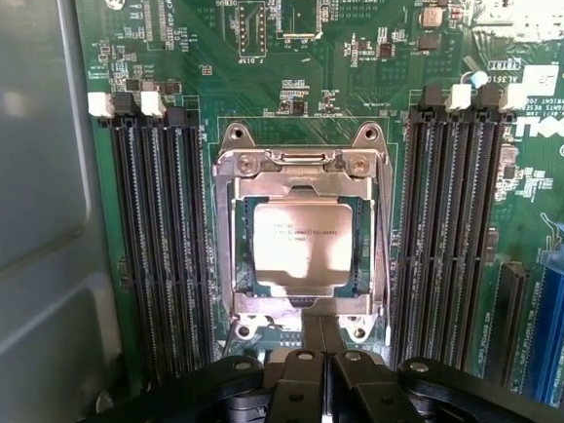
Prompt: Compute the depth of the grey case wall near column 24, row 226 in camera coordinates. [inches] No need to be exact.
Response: 5

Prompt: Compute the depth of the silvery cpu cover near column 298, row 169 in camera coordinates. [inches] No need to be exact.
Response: 6

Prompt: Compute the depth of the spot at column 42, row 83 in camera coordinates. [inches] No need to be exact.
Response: 5

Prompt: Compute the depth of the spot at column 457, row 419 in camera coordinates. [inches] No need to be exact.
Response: 4

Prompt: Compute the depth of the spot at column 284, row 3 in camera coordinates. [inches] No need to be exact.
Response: 6

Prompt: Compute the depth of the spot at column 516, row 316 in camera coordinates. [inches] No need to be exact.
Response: 7

